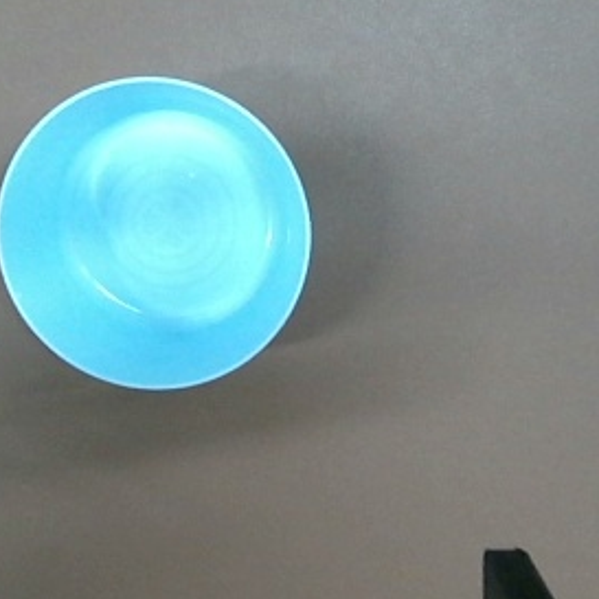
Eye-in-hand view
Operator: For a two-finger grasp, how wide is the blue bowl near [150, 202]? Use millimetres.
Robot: 123 mm
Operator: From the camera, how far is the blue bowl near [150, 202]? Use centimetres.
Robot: 36.6 cm
